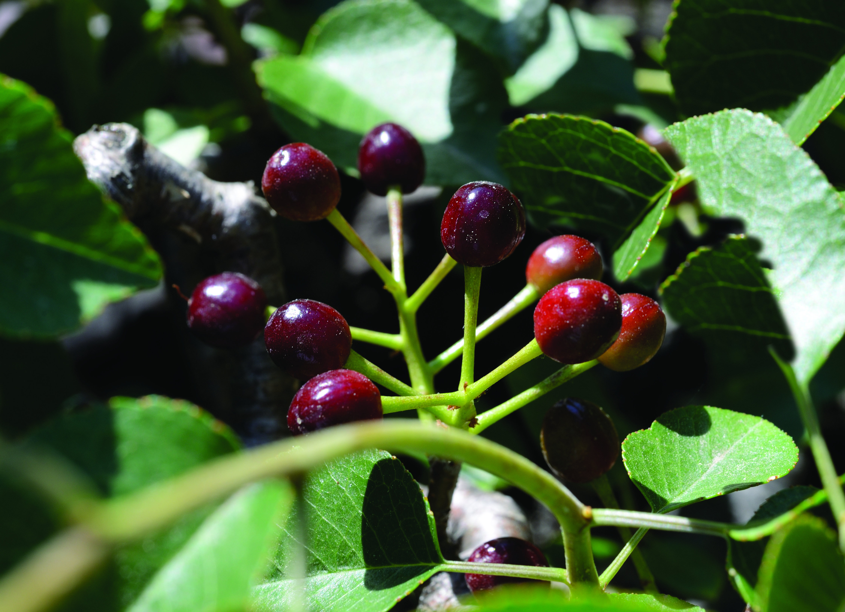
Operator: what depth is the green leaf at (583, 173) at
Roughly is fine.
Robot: about 13 cm
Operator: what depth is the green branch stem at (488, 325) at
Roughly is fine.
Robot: about 11 cm
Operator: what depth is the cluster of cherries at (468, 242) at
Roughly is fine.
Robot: about 11 cm
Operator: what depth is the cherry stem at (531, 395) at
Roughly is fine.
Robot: about 10 cm
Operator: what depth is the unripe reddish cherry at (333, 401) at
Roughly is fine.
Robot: about 10 cm
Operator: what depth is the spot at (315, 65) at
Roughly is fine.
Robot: about 16 cm
